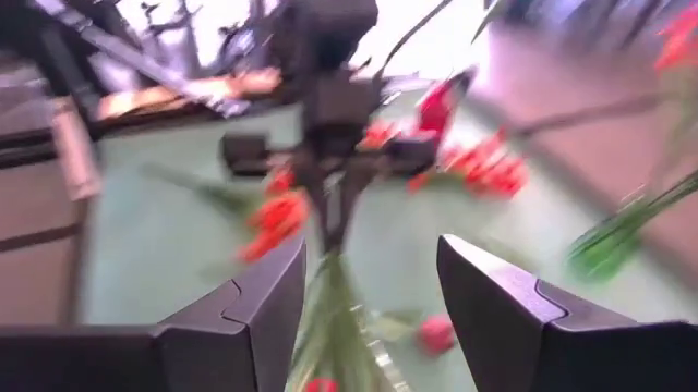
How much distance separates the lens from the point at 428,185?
59.7 cm

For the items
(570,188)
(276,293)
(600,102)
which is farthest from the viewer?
(600,102)

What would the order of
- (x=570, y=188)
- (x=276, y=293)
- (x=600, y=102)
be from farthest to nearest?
(x=600, y=102) → (x=570, y=188) → (x=276, y=293)

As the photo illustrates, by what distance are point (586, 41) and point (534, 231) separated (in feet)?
12.194

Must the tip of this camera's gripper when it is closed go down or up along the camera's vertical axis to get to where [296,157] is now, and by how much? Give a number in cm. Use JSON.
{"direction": "up", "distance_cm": 5.0}

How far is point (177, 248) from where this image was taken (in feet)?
1.595

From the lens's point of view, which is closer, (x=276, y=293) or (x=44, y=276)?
(x=276, y=293)

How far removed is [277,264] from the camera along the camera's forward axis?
0.272ft

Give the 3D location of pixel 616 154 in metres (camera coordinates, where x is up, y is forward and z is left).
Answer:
(0.243, 2.119, -1.620)

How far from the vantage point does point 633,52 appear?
3170 mm

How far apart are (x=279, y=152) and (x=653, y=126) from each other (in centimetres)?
296.1

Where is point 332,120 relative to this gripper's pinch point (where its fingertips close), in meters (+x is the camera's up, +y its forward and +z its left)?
(0.075, 0.160, 0.023)

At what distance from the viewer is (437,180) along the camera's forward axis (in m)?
0.593

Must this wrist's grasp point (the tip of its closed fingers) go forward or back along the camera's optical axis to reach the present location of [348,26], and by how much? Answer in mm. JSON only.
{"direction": "forward", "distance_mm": 150}

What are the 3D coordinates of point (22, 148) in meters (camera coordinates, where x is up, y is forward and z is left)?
(0.079, 0.610, 0.566)

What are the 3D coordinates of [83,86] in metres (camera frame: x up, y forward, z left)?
(0.177, 0.575, 0.433)

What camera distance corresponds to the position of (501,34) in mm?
3352

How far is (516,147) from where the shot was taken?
0.683m

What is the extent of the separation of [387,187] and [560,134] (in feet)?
6.924

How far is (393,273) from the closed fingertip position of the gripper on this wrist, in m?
0.380

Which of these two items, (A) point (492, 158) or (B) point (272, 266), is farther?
(A) point (492, 158)

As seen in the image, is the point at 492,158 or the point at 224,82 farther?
the point at 224,82

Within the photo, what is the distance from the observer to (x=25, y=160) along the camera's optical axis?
60.4cm

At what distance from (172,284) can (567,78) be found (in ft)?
10.587

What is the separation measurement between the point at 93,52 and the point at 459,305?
2.184 feet

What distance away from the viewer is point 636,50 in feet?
10.537

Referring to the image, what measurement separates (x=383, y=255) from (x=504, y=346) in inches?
16.81
